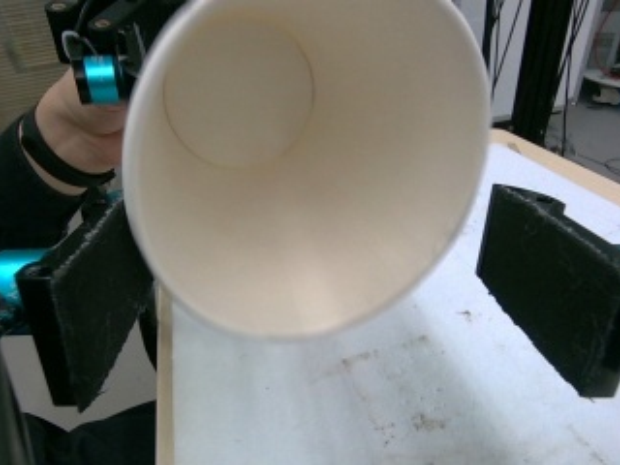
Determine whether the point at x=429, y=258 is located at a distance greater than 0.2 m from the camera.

no

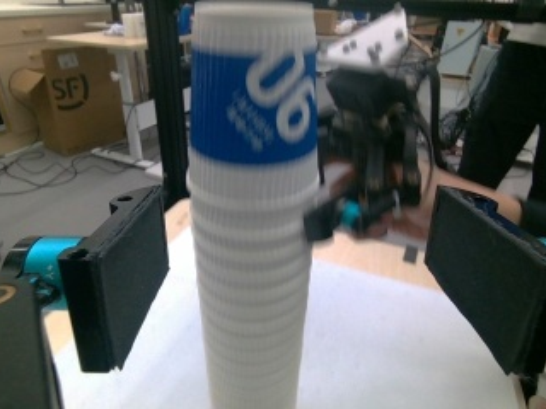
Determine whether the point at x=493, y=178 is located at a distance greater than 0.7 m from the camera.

yes

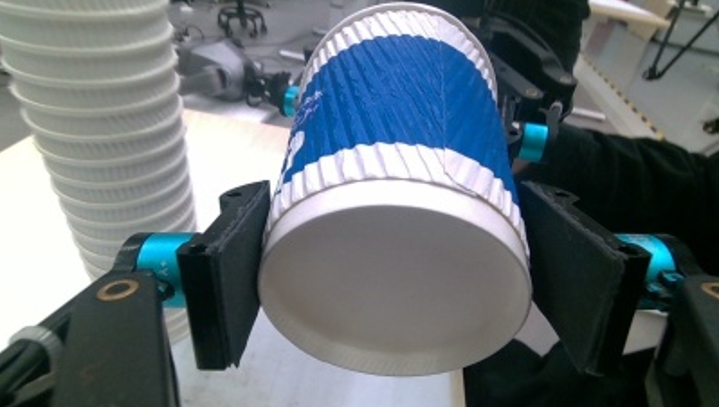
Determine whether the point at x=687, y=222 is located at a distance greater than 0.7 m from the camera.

no

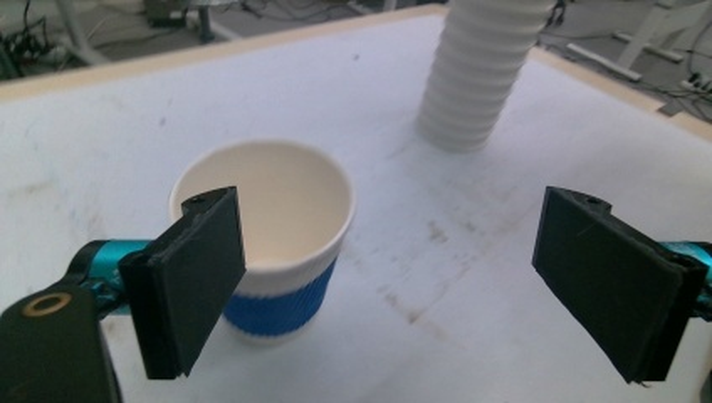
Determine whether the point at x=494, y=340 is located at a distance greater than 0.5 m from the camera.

no

